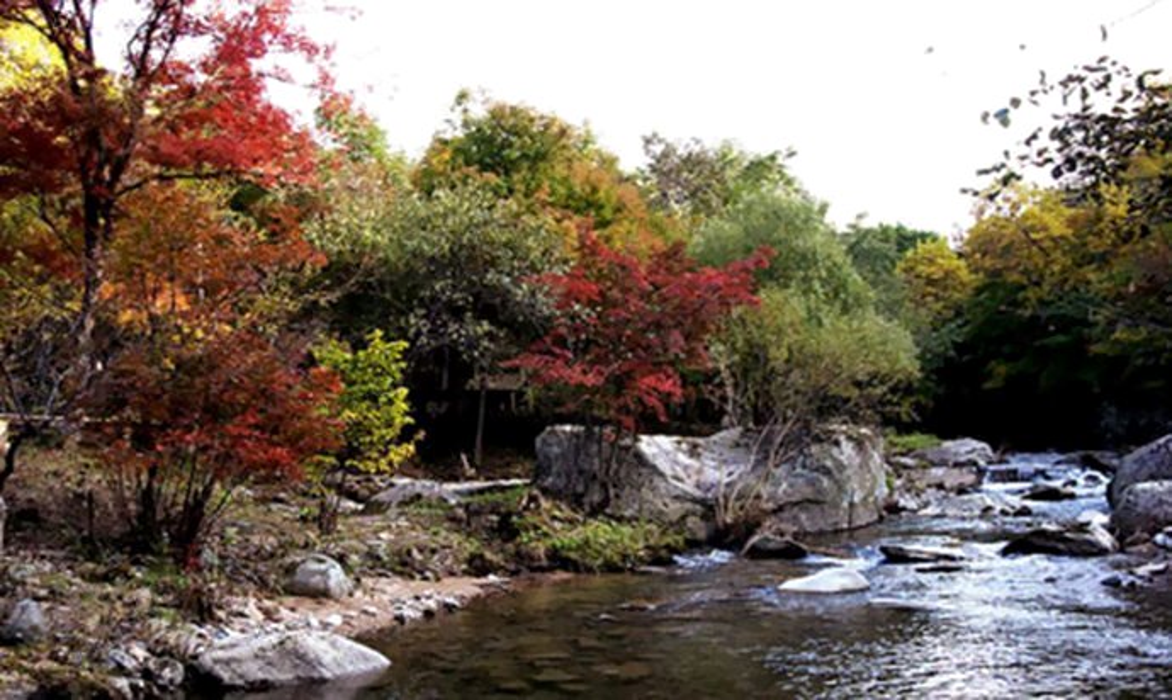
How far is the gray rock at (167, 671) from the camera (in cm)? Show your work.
Edges: (145, 670), (185, 670)
Physical size ≈ 26.6 cm
Size in pixels = 185 - 145 = 40 px
Focal length ≈ 1030 px
Distance from the camera = focal length · physical size / size in pixels = 1030 · 26.6 / 40 = 685.0 cm
